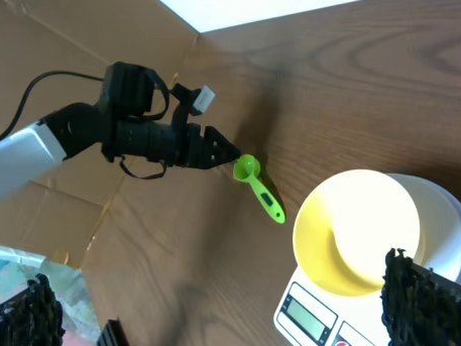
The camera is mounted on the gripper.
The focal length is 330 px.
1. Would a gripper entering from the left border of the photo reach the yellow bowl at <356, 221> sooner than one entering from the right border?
no
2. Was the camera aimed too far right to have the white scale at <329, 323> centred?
no
